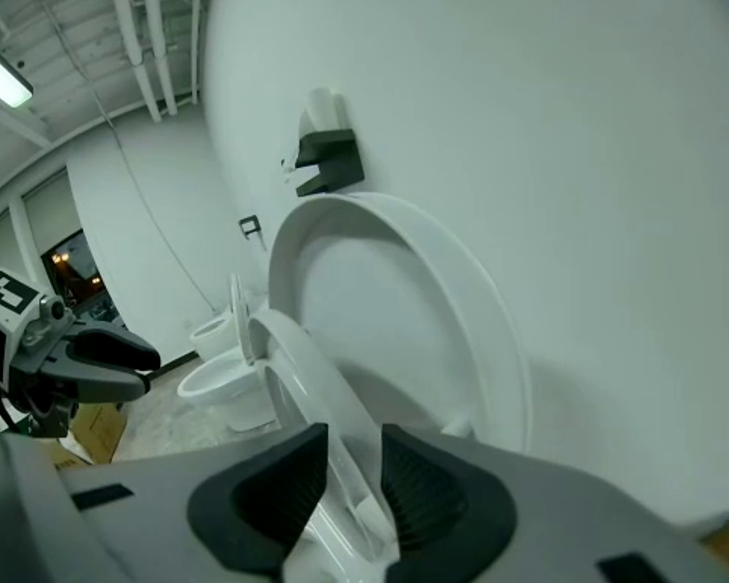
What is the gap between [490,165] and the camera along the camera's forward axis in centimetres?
23.5

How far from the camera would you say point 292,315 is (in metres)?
0.338

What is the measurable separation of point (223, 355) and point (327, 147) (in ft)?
4.429

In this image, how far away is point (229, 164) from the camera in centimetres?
147.4

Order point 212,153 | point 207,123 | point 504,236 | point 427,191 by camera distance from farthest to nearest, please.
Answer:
point 212,153, point 207,123, point 427,191, point 504,236

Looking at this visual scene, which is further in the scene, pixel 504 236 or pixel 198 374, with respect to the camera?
pixel 198 374

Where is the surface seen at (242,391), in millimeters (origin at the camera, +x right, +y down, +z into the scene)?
(-651, 529, 1050)

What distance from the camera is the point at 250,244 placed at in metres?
1.956

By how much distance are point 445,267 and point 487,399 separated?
0.063 m

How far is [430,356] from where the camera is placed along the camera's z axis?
0.514ft

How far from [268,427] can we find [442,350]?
55.08 inches

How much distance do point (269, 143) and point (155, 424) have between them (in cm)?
215.4

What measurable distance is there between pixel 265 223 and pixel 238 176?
0.527 m

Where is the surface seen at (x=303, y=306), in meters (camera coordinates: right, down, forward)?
(-0.088, 0.021, 0.319)

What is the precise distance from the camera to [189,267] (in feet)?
6.809

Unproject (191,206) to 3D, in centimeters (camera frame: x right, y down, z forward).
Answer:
(-180.6, -93.9, 198.2)

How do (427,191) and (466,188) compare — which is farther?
(427,191)

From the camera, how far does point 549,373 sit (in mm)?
257

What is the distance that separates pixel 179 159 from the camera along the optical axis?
71.59 inches

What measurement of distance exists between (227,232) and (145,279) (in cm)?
103.7

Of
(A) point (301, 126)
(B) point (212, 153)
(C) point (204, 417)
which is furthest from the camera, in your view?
(B) point (212, 153)

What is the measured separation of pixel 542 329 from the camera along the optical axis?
0.831 ft

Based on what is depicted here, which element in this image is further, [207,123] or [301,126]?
[207,123]
